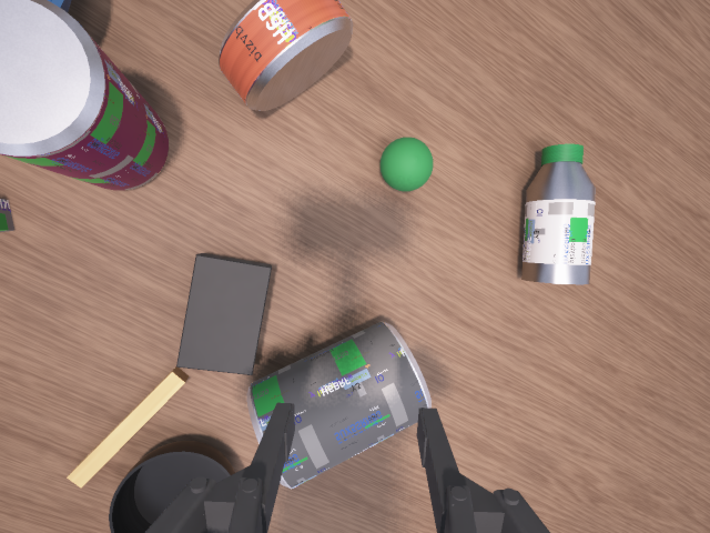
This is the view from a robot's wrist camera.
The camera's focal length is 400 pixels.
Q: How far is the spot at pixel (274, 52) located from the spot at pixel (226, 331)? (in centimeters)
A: 17.3
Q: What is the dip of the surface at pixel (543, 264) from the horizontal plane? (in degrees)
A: 59
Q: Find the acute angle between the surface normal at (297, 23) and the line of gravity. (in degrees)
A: 1
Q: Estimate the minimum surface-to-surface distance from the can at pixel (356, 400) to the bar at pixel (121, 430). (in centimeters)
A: 4.5
